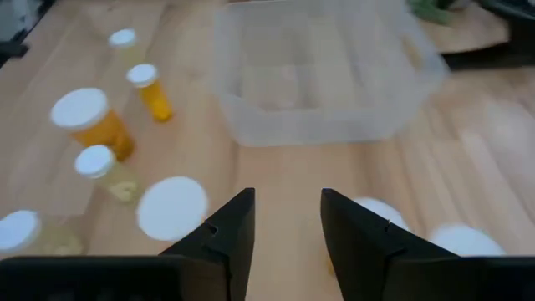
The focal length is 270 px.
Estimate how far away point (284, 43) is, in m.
0.375
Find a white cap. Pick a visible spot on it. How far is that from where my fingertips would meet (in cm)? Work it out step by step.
Where the fingertips would meet: at (292, 198), depth ≈ 10.9 cm
White cap: at (170, 207), depth ≈ 17.6 cm
Ahead = object depth − fingertip depth = 17.6 − 10.9 = 6.7 cm
Right of the fingertips ≈ -7.3 cm
Down from the fingertips ≈ 1.8 cm
Distance = √(ahead² + right² + down²) = √(6.7² + (-7.3)² + 1.8²) = 10.1 cm
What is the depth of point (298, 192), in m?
0.252
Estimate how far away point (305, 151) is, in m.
0.278
